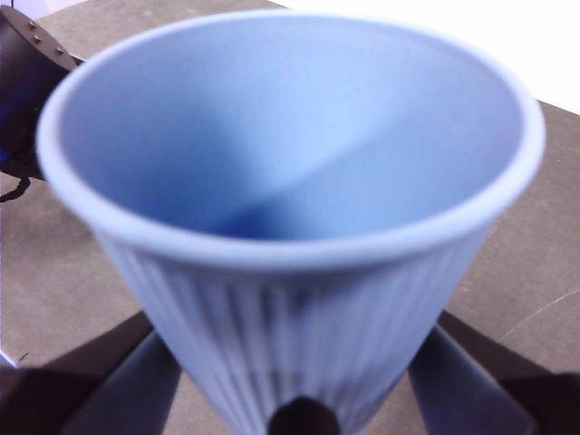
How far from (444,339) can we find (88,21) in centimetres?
92.2

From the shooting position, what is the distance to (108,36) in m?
0.762

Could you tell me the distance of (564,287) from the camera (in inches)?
18.62

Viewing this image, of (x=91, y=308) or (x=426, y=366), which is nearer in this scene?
(x=426, y=366)

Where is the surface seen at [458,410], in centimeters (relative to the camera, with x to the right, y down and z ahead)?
(3.3, 4.0, 8.5)

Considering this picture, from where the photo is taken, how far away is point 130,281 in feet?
0.210

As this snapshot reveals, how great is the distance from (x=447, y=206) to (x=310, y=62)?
0.049 m

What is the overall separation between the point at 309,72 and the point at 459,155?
0.143ft

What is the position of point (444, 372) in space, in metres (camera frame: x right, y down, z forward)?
(0.033, 0.035, 0.091)

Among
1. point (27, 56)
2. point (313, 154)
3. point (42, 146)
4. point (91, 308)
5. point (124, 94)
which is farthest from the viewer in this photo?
point (91, 308)

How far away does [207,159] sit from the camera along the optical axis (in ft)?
0.362

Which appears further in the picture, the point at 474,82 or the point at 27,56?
the point at 27,56

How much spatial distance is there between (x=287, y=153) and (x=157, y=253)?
73 millimetres

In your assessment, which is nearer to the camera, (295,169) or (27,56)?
(295,169)

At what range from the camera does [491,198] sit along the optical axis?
0.053 metres

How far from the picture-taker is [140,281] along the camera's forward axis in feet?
0.195

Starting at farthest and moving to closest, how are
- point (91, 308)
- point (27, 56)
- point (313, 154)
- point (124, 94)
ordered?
point (91, 308), point (27, 56), point (313, 154), point (124, 94)

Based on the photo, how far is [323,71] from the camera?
0.339 feet

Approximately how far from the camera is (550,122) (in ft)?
2.265

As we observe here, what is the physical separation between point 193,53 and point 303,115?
1.25 inches

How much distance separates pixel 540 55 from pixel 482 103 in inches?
28.80

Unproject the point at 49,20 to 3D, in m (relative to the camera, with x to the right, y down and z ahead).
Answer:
(-0.483, -0.382, 0.796)

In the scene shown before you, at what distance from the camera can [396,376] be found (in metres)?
0.085
